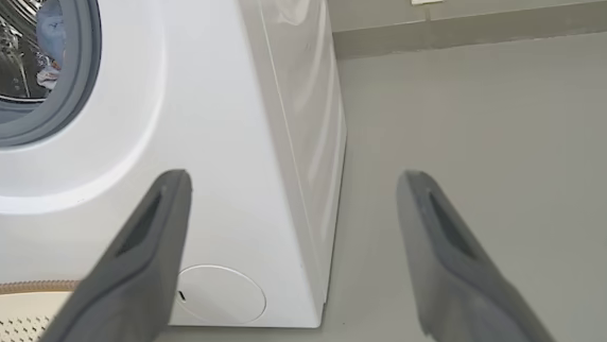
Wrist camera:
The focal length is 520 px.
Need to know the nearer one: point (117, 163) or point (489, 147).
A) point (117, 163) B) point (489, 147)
A
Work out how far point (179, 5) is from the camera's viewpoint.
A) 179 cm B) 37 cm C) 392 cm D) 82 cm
B
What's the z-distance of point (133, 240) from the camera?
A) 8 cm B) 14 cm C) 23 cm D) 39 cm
A
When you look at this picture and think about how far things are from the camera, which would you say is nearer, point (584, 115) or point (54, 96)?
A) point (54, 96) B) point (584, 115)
A
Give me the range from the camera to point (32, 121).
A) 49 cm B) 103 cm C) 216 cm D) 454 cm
A
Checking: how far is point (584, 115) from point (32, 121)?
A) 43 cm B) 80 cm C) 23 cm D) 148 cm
B
